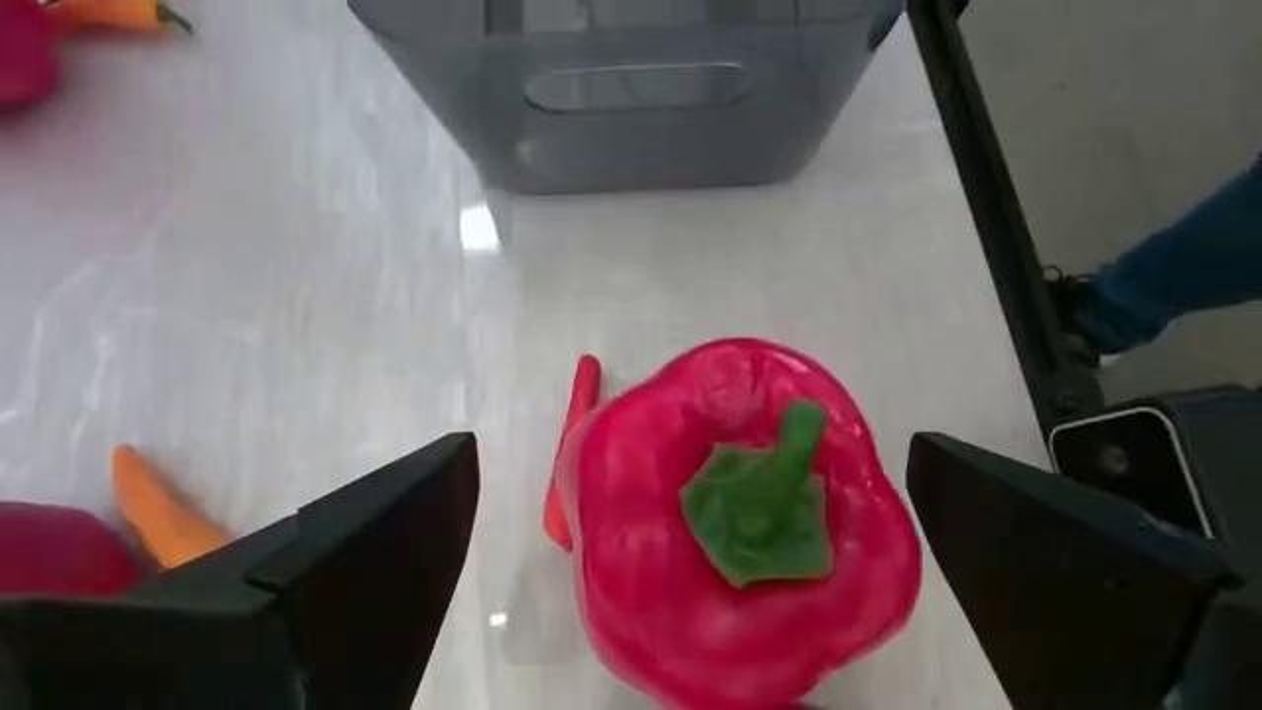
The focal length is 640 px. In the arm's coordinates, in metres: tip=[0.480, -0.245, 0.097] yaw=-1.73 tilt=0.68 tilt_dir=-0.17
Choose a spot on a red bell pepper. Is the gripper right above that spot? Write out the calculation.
Red bell pepper: at (746, 517)
Going straight down, the gripper lands at: (692, 479)
Gap right in the image ≈ 0.009 m
Gap up in the image ≈ -0.008 m
Image right, in the arm's axes = (cos(yaw), sin(yaw)) = (cos(-1.73), sin(-1.73)) = (-0.159, -0.987)
Image up, in the arm's axes = (-sin(yaw), cos(yaw)) = (0.987, -0.159)
Move = gap right × image right + gap up × image up = 0.009 × (-0.159, -0.987) + (-0.008) × (0.987, -0.159) = (-0.009, -0.008) m
Target = tip + move = (0.480, -0.245) + (-0.009, -0.008) = (0.471, -0.253) m
Length of the move = √((-0.009)² + (-0.008)²) = 0.012 m
Lined up (within 0.02 m)? 0.012 < 0.02, so yes
